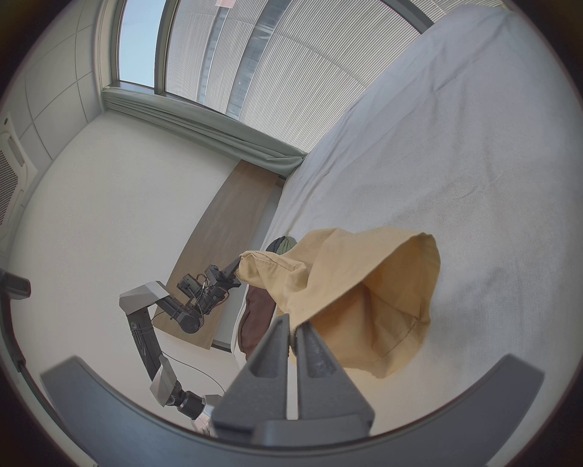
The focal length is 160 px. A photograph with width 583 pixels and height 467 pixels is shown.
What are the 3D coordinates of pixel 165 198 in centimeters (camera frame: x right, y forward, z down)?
(-95.0, 98.3, -26.6)

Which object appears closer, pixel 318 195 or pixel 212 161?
pixel 318 195

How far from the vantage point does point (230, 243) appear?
41.59 inches

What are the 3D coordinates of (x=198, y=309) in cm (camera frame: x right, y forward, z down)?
(-26.9, 39.0, 22.1)

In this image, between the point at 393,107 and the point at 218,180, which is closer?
the point at 393,107

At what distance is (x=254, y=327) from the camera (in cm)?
49.7

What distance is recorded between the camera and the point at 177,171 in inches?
42.79

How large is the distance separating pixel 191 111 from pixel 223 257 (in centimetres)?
122.9

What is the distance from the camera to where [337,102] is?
0.87 m

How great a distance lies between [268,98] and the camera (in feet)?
3.10

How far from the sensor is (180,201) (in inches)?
40.53

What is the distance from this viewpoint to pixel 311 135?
113.4 centimetres

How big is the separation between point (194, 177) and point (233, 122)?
547 mm

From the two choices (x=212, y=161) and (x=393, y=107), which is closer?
(x=393, y=107)

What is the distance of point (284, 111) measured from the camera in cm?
100.7

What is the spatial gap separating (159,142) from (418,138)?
1844mm

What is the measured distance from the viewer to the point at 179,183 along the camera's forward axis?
106.8cm

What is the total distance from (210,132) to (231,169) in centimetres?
37.6

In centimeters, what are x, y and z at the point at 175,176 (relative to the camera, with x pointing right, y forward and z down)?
(-94.3, 107.0, -46.6)

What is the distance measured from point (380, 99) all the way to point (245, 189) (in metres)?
1.11

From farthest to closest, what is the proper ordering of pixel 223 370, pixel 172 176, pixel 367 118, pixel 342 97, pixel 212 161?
pixel 212 161
pixel 172 176
pixel 342 97
pixel 223 370
pixel 367 118

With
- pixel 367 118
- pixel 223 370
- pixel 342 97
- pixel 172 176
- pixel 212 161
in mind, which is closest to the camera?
pixel 367 118

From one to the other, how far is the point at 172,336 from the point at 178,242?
0.60m
